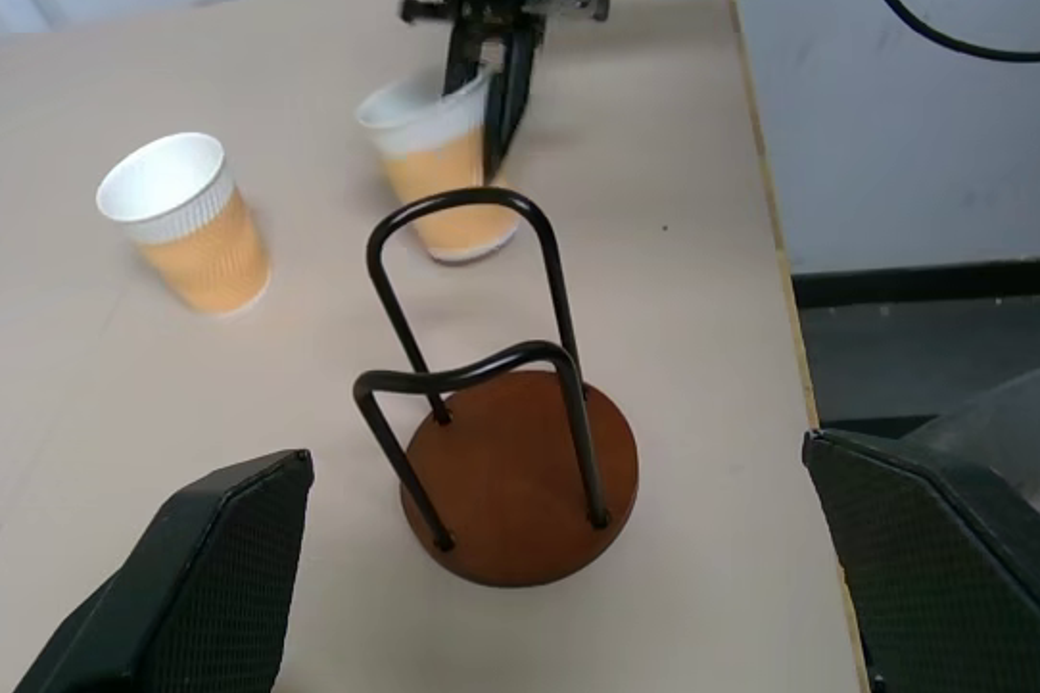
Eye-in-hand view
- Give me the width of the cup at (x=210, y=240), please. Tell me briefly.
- Roughly 5.8 cm.
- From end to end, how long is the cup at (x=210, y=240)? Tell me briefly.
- Around 10.0 cm long.
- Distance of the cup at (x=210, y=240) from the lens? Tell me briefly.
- I'd say 38.8 cm.
